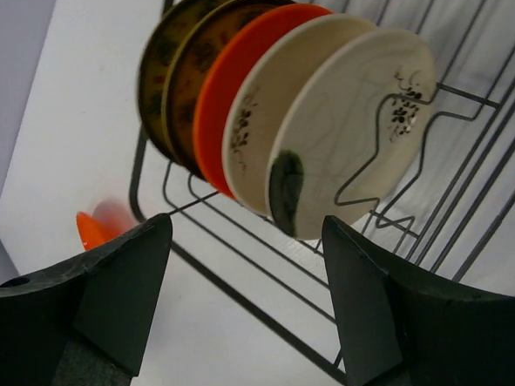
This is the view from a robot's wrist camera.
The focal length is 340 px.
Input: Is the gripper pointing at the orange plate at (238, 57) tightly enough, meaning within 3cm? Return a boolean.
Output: true
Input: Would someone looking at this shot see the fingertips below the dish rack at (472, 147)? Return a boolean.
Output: true
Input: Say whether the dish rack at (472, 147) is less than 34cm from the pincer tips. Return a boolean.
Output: true
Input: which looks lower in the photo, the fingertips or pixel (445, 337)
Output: pixel (445, 337)
